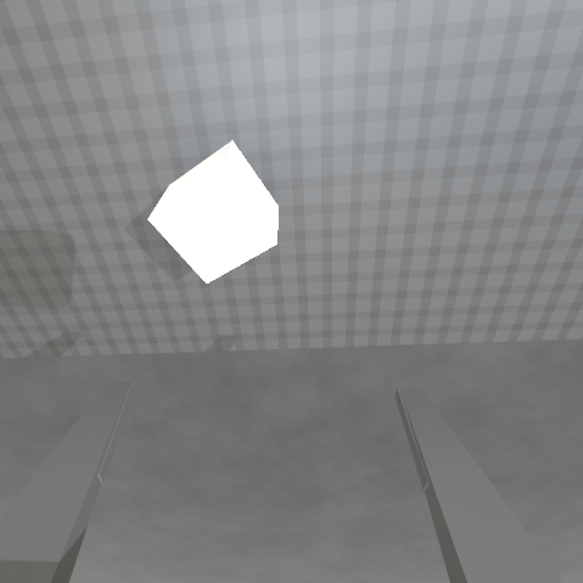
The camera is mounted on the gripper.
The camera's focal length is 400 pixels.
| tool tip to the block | 7.9 centimetres |
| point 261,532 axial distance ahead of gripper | 11.0 centimetres |
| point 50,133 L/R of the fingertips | Left |
